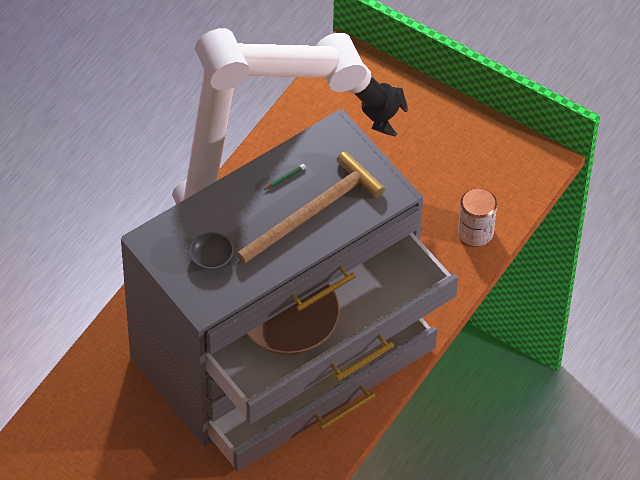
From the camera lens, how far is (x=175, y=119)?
7.047m

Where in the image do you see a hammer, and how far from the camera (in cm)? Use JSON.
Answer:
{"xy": [316, 205], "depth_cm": 533.1}

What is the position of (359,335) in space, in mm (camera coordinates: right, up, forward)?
(74, -179, 5309)

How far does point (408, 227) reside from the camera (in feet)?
17.716

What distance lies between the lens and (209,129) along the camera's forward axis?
546.3 cm

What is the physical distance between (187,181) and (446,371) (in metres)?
1.233

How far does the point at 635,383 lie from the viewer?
6.630m

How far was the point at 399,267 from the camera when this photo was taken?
547.6 cm

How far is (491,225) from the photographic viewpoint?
5.773 meters

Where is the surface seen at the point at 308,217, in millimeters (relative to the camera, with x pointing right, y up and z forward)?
(-22, 42, 5327)

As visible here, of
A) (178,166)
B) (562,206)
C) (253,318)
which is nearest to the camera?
(253,318)

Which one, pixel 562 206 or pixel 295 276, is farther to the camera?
pixel 562 206

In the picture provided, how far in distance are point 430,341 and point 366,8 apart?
2.644 ft

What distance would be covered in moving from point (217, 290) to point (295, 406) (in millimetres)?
430

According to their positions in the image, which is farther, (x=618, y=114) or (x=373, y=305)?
(x=618, y=114)

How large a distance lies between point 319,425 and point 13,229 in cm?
157.7

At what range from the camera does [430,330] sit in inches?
220.77

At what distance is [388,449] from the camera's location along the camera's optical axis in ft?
21.395
